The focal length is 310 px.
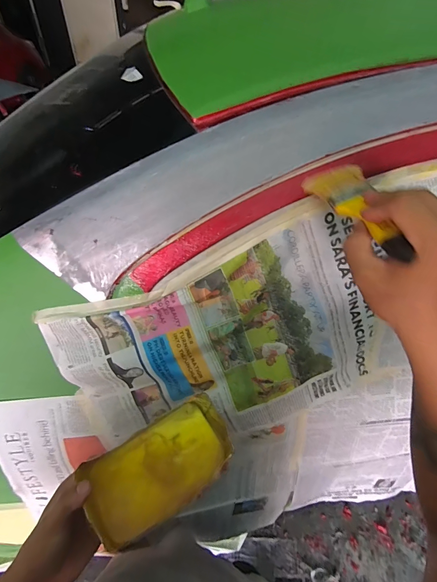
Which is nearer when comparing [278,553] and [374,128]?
[374,128]

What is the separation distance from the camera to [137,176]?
37.4 cm

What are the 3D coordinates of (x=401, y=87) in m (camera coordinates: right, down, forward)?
(0.216, -0.242, 0.366)

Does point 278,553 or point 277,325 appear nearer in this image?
point 277,325

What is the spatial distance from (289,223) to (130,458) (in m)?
0.382

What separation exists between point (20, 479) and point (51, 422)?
0.450 ft

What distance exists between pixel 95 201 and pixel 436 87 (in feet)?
1.416

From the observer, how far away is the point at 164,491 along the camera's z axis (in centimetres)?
40.5

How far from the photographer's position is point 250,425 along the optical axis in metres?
0.499

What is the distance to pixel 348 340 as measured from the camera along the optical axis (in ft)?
1.525

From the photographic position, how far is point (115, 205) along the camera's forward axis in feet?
1.237

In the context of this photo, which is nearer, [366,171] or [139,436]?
[366,171]

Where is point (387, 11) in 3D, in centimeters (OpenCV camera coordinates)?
(43.8, -72.8, 79.9)

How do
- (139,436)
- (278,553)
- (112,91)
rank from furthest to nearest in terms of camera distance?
(278,553) → (112,91) → (139,436)

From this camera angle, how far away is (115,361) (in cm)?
43.0

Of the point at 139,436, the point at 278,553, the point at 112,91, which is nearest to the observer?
the point at 139,436

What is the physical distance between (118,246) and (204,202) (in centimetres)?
12.3

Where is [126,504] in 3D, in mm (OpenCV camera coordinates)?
(-118, 275, 396)

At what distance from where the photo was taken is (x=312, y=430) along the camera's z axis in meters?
0.538

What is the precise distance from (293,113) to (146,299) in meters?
0.297

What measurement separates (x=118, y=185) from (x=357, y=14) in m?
0.877

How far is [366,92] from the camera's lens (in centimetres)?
36.6

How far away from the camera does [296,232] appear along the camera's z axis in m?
0.405
